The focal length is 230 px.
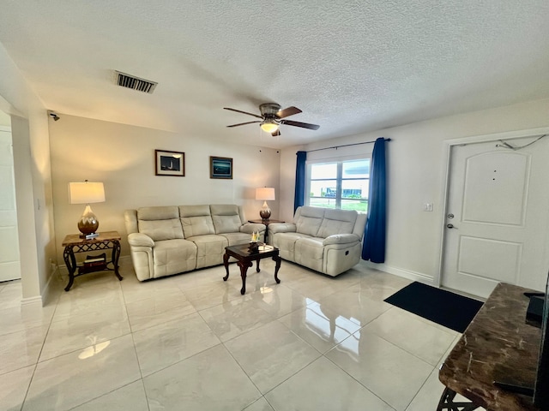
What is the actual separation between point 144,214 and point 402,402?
391 centimetres

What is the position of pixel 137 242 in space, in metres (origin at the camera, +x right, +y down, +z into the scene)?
(-1.87, 0.51, 3.16)

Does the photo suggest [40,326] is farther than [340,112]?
No

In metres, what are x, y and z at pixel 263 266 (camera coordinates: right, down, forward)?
(-0.18, 1.05, 3.96)

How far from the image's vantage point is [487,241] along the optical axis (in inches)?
114

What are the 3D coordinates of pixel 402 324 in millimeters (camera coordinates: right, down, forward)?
(1298, 1202, 2348)

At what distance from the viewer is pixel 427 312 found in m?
2.57

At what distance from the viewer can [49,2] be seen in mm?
1338

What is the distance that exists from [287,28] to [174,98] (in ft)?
5.57

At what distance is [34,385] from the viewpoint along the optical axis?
154 centimetres

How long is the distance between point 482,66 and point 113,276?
4.83m

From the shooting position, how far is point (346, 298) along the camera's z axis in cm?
287

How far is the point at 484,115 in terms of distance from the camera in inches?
112

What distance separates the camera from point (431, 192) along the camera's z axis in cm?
332

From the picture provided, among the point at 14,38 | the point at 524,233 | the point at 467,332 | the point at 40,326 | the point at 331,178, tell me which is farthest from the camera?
the point at 331,178

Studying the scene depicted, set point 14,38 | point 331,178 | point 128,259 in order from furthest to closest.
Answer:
point 331,178, point 128,259, point 14,38

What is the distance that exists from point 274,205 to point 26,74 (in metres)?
4.52

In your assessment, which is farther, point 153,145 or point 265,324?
point 153,145

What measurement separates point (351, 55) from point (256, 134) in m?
2.68

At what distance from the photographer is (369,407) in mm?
1440

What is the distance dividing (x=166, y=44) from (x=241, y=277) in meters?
2.67

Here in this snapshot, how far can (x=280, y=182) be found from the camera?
5.84m
